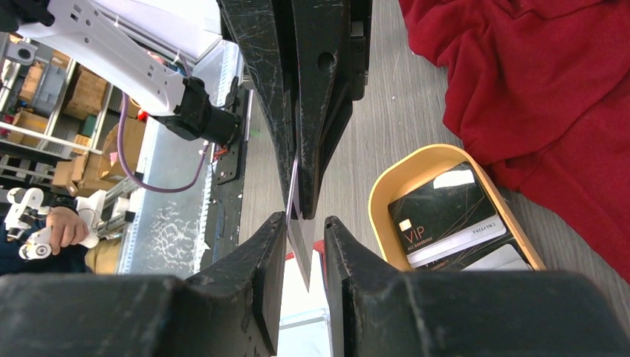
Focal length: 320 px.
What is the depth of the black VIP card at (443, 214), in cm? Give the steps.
Physical size: about 5.1 cm
Endpoints: (428, 182), (452, 234)
Size in the image = sqrt((452 - 428)^2 + (234 - 182)^2) = 57 px
Distance from the camera = focal length * physical size / size in the image = 320 * 5.1 / 57 = 28.6 cm
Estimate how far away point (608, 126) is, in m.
0.222
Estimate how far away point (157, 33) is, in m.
0.791
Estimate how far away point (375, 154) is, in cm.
36.9
